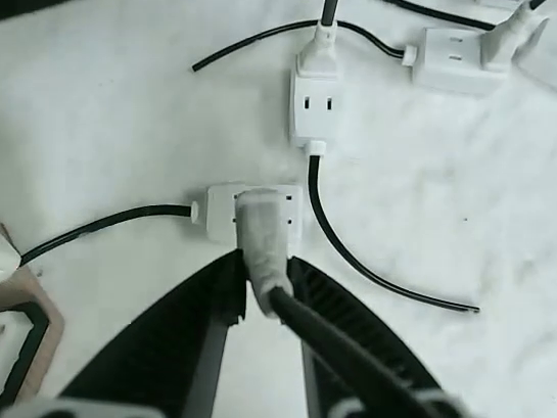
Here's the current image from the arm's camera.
[INFO] distance from camera to the surface at (160, 157): 25 centimeters.
[INFO] distance from camera to the surface at (61, 184): 25 centimeters.
[INFO] distance from camera to the surface at (458, 11): 28 centimeters.
[INFO] distance from camera to the surface at (382, 330): 10 centimeters.
[INFO] distance from camera to the surface at (391, 82): 27 centimeters.
[INFO] distance from camera to the surface at (450, 241): 24 centimeters.
[INFO] lens-to-surface at (32, 190) distance: 24 centimeters.
